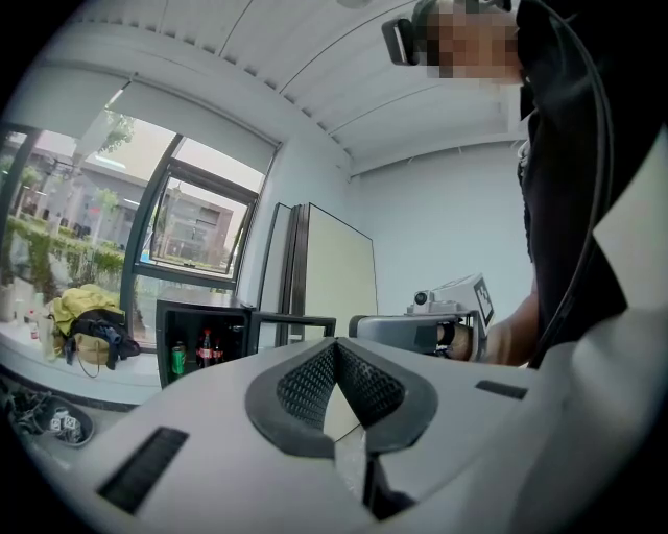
Q1. Depth of the soda bottle seen at (206, 347) from the viewer? Measure in mm. Just the number.
A1. 528

Q2. Give me the depth of the spot at (364, 301). Measure in mm. Just the number.
A2. 1354

Q3. how far away is the spot at (299, 168) from the camera in this shot
Measure in mm. Just the number.
A3. 1392

Q4. The spot at (270, 219) or the spot at (456, 356), which one's closer?
A4. spot at (456, 356)

